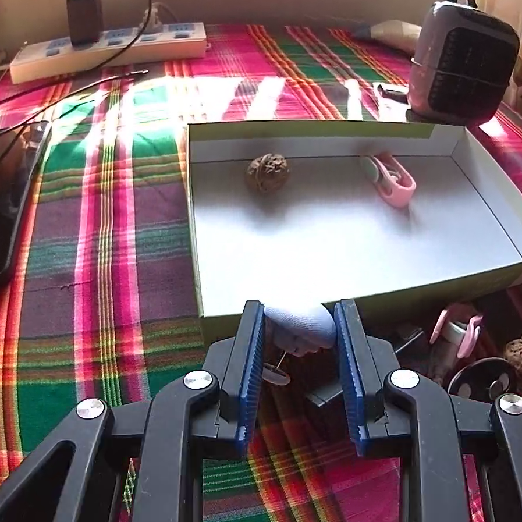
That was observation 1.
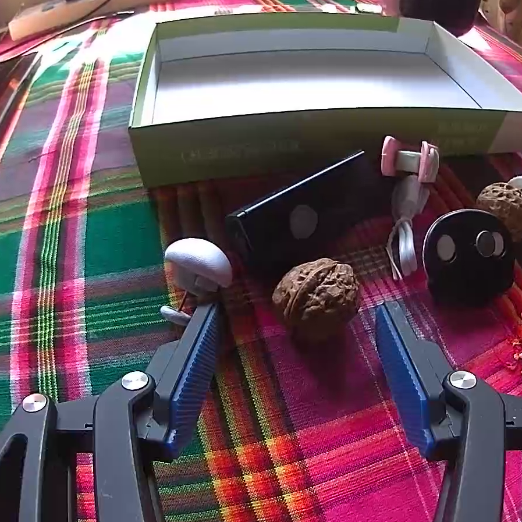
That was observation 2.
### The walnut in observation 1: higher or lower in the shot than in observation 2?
higher

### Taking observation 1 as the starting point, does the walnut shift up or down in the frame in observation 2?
down

